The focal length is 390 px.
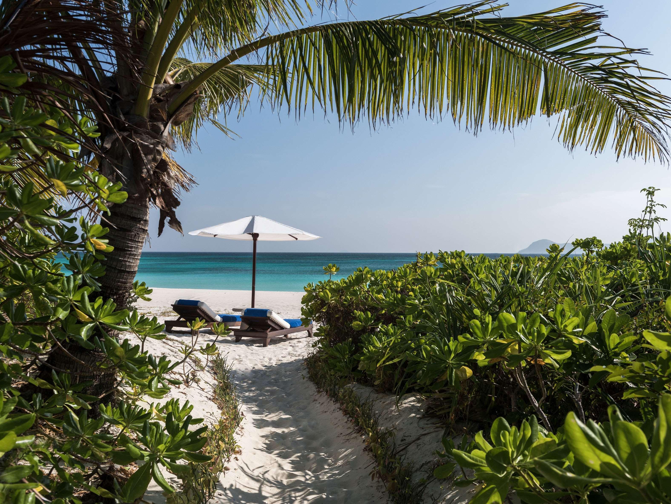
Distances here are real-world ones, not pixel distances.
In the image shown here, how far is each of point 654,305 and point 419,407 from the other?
1.77 metres

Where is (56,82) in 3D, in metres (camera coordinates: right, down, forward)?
(-2.29, -1.39, 3.27)

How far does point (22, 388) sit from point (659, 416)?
12.3 ft

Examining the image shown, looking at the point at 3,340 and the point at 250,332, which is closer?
the point at 3,340

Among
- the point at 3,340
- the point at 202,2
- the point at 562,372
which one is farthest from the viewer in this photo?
the point at 202,2

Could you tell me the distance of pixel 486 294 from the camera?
7.47 ft

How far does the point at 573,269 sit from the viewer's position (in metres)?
3.03

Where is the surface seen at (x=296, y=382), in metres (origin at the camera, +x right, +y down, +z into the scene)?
(-0.55, 1.86, 5.62)

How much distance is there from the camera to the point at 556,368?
4.39 feet

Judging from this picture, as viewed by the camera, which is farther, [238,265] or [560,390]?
[238,265]

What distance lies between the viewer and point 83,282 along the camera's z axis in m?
2.49

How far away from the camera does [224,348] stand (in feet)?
24.5

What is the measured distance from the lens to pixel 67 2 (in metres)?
1.60

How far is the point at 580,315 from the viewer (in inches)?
55.0

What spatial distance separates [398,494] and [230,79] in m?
4.60

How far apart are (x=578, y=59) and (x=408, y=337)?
8.78 ft

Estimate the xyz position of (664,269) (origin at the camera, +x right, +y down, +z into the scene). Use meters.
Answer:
(2.03, 0.11, 2.40)

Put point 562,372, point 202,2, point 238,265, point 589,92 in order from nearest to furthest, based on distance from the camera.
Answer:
point 562,372, point 202,2, point 589,92, point 238,265

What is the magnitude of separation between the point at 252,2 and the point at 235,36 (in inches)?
29.7

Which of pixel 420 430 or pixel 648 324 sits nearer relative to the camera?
pixel 648 324

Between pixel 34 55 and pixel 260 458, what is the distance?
3205mm

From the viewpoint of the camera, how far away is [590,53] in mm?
3123

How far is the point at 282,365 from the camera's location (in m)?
6.73
